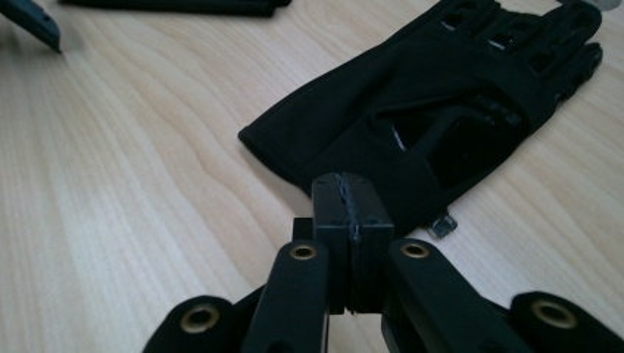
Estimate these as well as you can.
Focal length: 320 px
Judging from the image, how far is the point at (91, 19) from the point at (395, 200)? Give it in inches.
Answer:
9.9
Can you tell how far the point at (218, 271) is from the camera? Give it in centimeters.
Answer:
13.8
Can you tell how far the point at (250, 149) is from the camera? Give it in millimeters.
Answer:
167
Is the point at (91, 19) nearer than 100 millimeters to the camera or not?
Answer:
nope
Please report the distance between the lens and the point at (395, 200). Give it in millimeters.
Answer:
139
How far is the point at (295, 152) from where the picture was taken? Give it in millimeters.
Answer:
164
